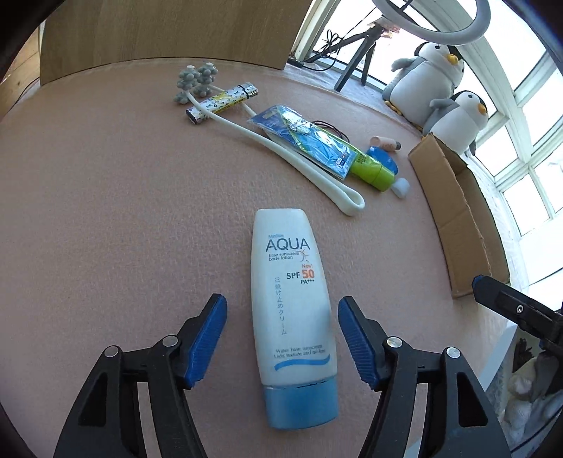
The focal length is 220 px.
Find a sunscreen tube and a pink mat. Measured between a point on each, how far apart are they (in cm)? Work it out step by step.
Sunscreen tube: at (292, 310), depth: about 11.5 cm
Pink mat: at (106, 211), depth: about 12.1 cm
Gap across the image: about 15.0 cm
Depth gap = 12.1 - 11.5 = 0.6 cm
Total distance = sqrt(gap across the image^2 + depth gap^2) = sqrt(15.0^2 + 0.6^2) = 15.0 cm
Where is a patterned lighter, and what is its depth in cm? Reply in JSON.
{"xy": [222, 102], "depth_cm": 18.6}
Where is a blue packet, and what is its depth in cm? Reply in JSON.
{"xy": [306, 141], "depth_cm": 19.7}
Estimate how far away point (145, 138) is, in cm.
15.8
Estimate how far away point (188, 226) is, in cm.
14.2
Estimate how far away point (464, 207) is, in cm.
20.6
